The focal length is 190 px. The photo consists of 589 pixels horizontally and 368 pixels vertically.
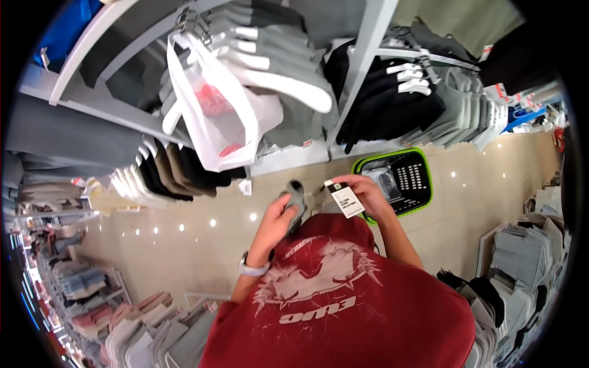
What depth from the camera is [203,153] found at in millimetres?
319

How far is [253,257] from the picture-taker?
0.351 metres

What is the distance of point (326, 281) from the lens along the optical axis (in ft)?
0.946

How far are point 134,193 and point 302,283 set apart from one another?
0.956m

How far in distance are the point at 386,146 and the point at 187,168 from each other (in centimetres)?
134.9

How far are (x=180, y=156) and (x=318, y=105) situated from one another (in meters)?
0.599

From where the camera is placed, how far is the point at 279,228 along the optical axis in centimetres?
34.1

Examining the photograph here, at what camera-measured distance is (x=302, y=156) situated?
1.336 metres

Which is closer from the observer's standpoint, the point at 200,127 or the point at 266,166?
the point at 200,127

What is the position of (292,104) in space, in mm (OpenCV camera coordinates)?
(0, -243, 510)

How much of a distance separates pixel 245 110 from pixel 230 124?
0.899 feet

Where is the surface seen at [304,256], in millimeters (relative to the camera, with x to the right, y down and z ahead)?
(25, 145, 377)

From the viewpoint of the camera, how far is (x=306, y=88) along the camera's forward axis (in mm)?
336

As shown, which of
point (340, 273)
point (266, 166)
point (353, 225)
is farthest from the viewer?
point (266, 166)

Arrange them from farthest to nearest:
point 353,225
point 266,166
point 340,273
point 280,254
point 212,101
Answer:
point 266,166, point 353,225, point 280,254, point 212,101, point 340,273

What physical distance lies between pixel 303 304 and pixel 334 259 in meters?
0.104

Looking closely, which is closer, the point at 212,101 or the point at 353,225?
the point at 212,101

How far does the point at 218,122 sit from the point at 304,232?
16.66 inches

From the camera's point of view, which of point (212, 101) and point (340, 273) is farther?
point (212, 101)

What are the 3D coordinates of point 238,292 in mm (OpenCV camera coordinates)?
(-121, 238, 368)

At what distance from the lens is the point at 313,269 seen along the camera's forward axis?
329 millimetres

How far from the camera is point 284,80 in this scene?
0.318m

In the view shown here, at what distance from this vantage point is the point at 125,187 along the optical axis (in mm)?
718
